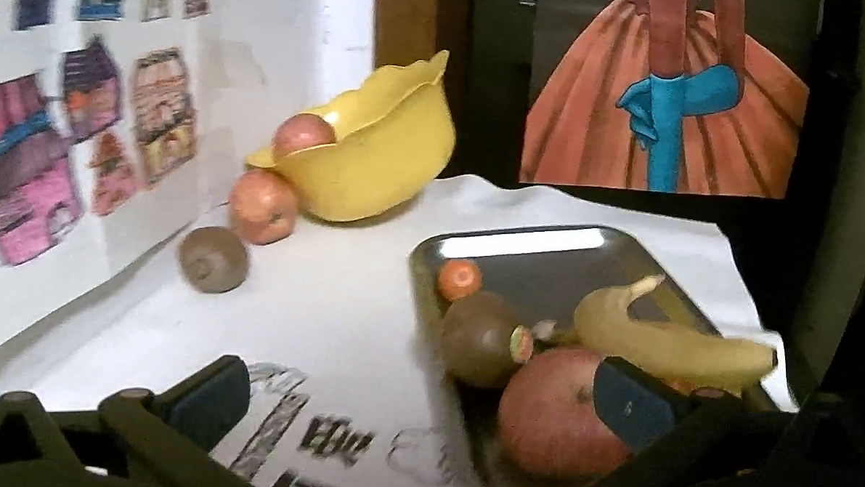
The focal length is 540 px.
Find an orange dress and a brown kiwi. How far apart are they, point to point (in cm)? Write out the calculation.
Orange dress: at (580, 141), depth ≈ 90.1 cm
Brown kiwi: at (487, 341), depth ≈ 29.0 cm
Offset in the image plane ≈ 32.3 cm
Depth offset = 90.1 − 29.0 = 61.1 cm
Distance = √(offset in the image plane² + depth offset²) = √(32.3² + 61.1²) = 69.1 cm
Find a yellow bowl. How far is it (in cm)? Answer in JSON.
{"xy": [394, 124], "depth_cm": 44.7}
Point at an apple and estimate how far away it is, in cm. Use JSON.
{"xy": [552, 432], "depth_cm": 22.9}
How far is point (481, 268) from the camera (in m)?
0.46
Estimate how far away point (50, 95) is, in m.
0.27
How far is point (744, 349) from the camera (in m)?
0.23
